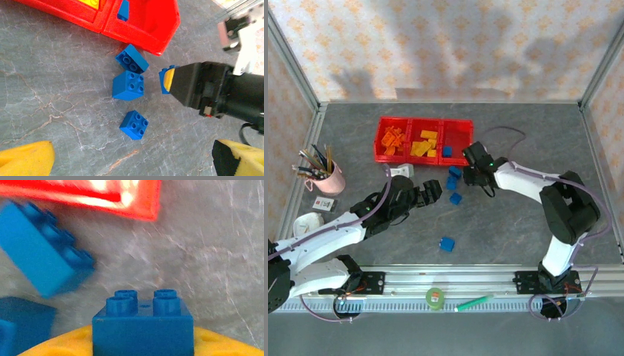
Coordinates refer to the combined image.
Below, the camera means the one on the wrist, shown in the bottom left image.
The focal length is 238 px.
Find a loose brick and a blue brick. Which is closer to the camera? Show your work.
Loose brick: at (39, 253), depth ~ 11.0 cm
Blue brick: at (142, 338), depth ~ 7.2 cm
Compare the depths: 7.2 < 11.0
Closer: blue brick
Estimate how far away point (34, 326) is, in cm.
11.9
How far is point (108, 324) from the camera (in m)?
0.072
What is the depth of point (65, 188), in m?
0.107
